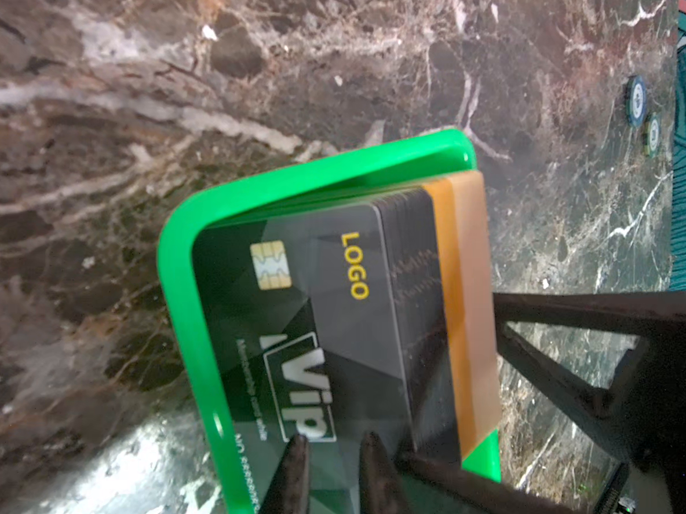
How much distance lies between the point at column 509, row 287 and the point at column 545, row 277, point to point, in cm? 4.6 centimeters.
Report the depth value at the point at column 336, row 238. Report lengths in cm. 8.6 centimeters.
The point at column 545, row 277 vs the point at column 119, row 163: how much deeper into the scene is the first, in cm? 16.4 centimeters.
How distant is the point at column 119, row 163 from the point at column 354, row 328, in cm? 6.8 centimeters.
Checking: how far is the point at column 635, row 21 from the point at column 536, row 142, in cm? 19.5 centimeters.
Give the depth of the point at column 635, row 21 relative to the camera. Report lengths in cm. 31.8 centimeters.
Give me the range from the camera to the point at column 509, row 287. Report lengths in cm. 22.8 centimeters.
